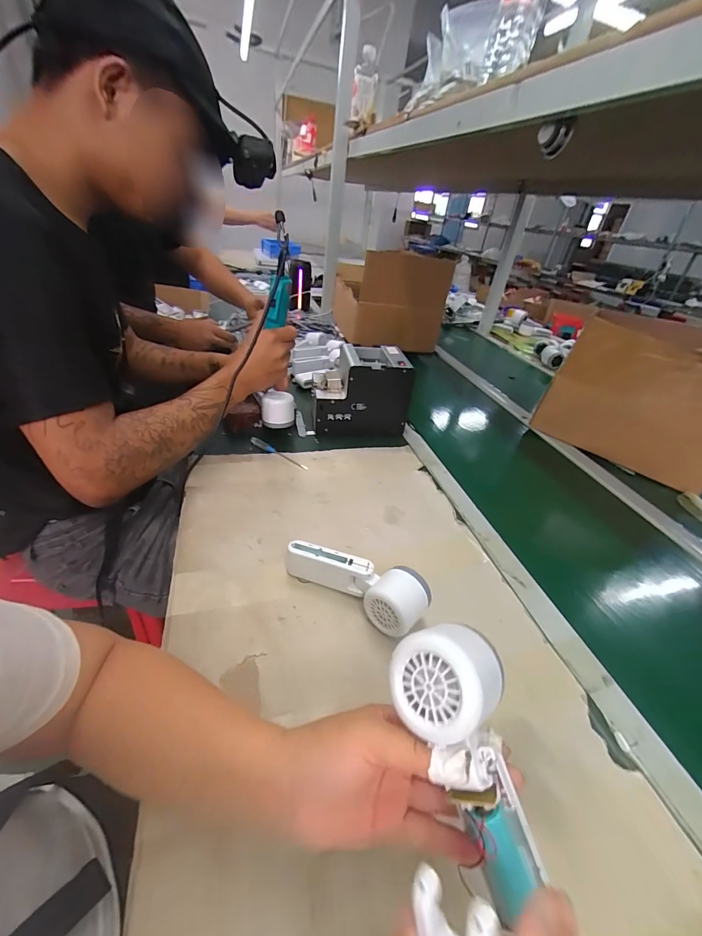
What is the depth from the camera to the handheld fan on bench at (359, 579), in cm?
43.0
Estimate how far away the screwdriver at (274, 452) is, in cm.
65.7
